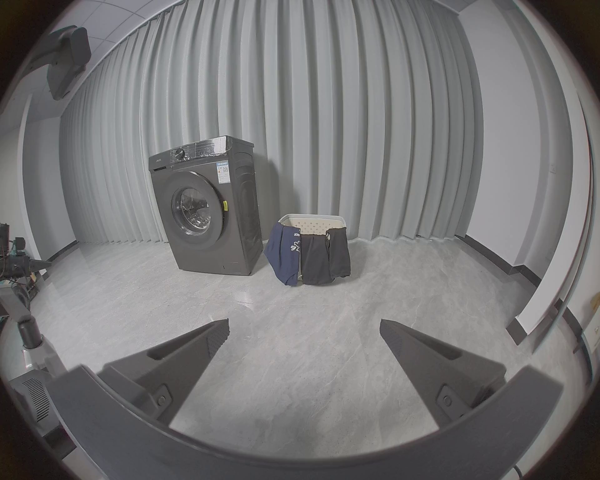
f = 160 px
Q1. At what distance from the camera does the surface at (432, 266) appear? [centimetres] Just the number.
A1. 104.4

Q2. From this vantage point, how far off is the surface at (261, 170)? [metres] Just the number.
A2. 1.239

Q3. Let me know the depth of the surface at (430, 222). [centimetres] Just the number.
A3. 135.6

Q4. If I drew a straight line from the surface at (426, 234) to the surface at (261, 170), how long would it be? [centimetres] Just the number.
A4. 169.8

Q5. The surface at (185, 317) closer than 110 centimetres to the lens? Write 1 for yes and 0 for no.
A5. 1

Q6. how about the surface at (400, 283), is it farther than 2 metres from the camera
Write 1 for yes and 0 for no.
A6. 0

